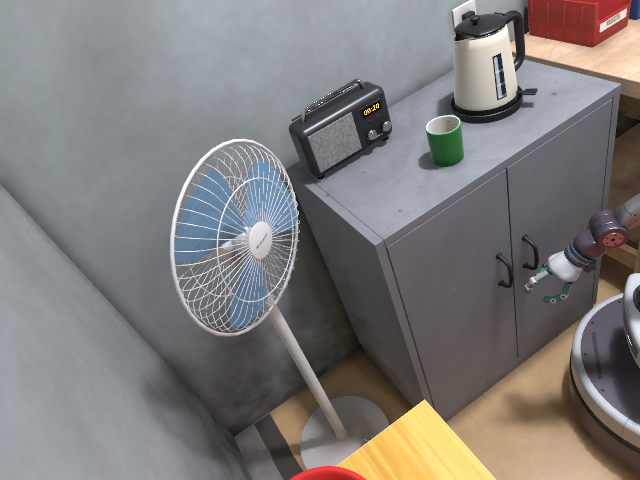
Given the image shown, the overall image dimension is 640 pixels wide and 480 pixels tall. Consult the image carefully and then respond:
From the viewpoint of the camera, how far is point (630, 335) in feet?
3.845

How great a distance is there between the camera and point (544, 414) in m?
1.553

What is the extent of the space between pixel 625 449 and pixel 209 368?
1.235 metres

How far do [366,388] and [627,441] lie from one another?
83.0 centimetres

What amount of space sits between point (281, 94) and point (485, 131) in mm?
527

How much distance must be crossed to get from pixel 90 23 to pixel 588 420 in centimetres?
163.3

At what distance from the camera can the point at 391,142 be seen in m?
1.301

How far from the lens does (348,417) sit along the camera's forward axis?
1714 millimetres

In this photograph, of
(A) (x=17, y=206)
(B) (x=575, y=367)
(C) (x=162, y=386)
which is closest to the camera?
(A) (x=17, y=206)

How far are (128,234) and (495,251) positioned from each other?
95.1cm

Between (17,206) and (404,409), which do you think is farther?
(404,409)

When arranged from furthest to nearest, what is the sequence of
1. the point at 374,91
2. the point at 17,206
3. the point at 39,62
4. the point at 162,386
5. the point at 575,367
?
1. the point at 575,367
2. the point at 162,386
3. the point at 374,91
4. the point at 17,206
5. the point at 39,62

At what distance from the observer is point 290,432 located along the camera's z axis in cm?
177.5

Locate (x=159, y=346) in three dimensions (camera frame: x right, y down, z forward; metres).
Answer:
(-0.483, 0.321, 1.457)

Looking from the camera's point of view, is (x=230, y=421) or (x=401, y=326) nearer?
(x=401, y=326)

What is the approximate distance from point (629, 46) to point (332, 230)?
0.959 m

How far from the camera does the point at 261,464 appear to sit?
1720 mm

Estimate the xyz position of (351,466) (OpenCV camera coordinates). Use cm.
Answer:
(7.3, 52.2, 111.6)

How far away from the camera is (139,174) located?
1178 millimetres

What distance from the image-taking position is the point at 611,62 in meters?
1.296

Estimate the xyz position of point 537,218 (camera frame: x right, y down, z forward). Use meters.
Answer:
(0.579, -0.057, 1.289)

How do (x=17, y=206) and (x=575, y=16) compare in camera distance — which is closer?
(x=17, y=206)

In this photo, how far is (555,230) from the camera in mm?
1362
